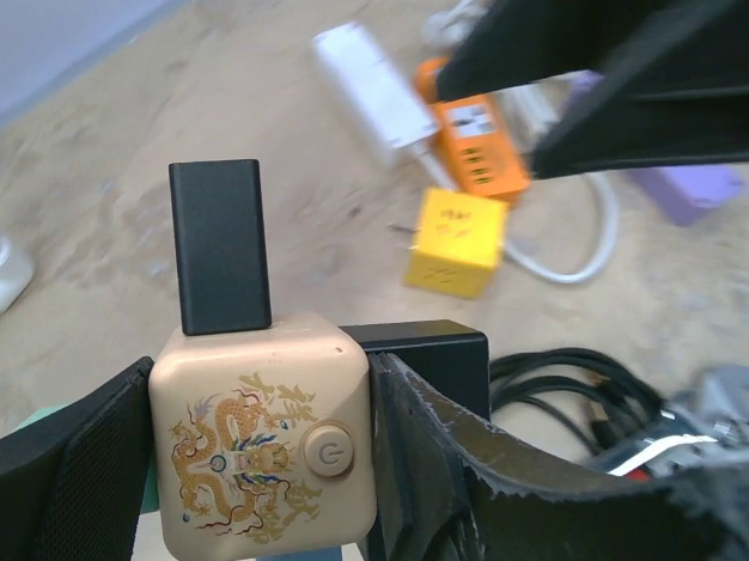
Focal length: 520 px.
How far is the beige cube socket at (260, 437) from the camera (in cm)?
12.6
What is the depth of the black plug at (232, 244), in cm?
14.2
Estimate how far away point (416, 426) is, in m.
0.10
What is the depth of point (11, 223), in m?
0.46
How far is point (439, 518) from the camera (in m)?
0.09
